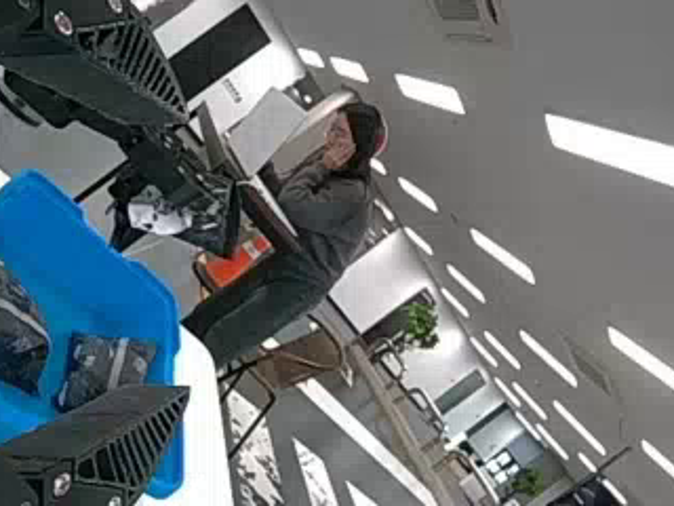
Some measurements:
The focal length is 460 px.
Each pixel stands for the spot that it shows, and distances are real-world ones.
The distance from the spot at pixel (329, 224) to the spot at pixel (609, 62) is 1.80 m.
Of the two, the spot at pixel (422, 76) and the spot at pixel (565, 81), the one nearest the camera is the spot at pixel (565, 81).
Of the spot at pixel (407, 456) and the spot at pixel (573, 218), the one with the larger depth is the spot at pixel (407, 456).
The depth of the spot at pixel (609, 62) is 2.29 m.
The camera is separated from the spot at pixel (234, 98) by 6.73 m.
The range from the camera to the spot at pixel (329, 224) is 1.67 m.
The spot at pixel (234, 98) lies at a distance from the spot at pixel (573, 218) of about 5.06 m.
